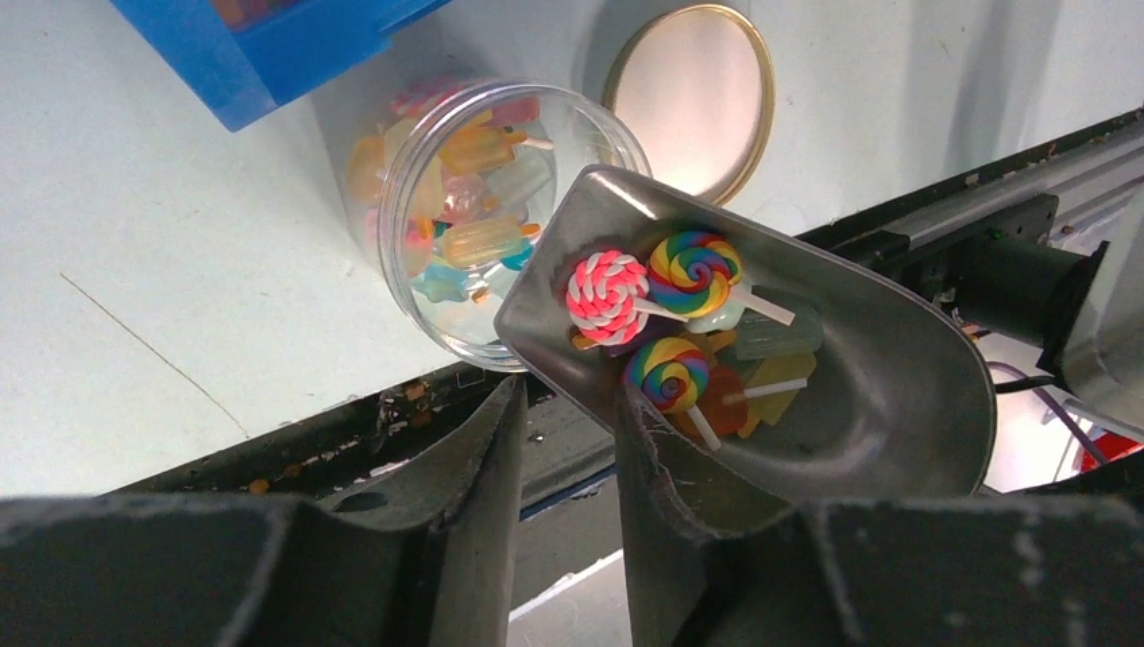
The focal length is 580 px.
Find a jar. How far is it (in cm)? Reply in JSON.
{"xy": [482, 167], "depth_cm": 19.1}
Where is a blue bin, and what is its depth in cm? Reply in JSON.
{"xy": [248, 73], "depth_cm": 11.0}
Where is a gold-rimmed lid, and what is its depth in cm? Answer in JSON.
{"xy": [688, 88], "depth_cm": 23.9}
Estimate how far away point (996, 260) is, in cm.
37.3
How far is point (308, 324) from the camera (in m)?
0.203
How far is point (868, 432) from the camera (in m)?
0.188
